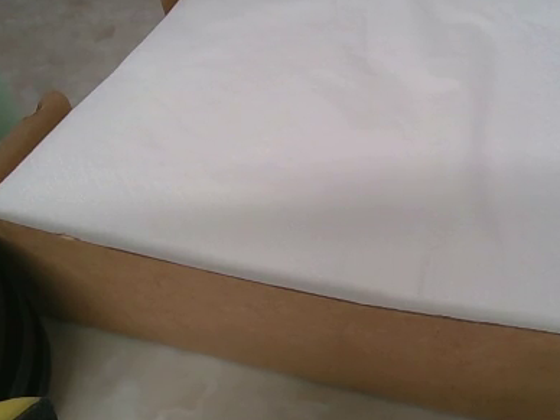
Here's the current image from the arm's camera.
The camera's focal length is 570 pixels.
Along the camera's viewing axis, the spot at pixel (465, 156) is 18.6 cm out.
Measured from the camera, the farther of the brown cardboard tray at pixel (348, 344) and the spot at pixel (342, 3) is the spot at pixel (342, 3).
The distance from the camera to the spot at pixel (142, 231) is 17.1 cm.
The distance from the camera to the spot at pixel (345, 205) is 17.6 cm.
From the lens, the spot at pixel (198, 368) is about 19.3 cm away.
